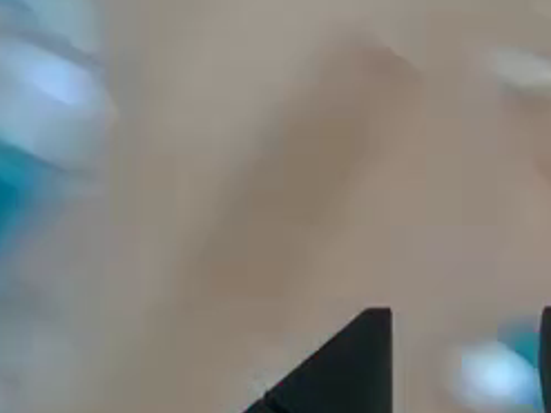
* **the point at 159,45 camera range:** 32.4cm
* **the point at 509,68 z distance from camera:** 36.7cm
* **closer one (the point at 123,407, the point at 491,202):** the point at 123,407
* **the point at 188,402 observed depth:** 25.4cm
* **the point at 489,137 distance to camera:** 34.1cm
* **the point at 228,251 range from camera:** 28.4cm
